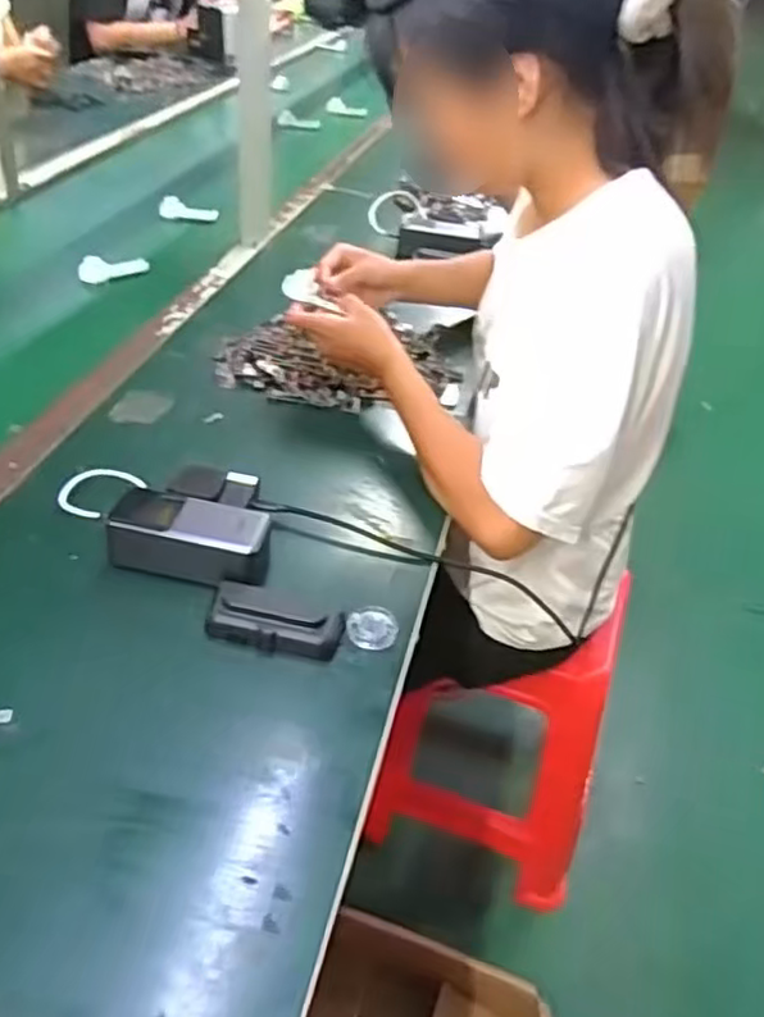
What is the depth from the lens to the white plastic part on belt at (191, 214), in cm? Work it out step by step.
Edges: (158, 206), (219, 213)
Actual size across the view ~ 10.0 cm
Apparent size = sqrt((219 - 158)**2 + (213 - 206)**2) = 61 px
Focal length ~ 800 px
Distance = focal length * actual size / apparent size = 800 * 10.0 / 61 = 131.1 cm
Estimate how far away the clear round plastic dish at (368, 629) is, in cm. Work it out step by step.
Edges: (345, 629), (398, 629)
Actual size across the view ~ 4.3 cm
Apparent size = 398 - 345 = 53 px
Distance = focal length * actual size / apparent size = 800 * 4.3 / 53 = 64.9 cm
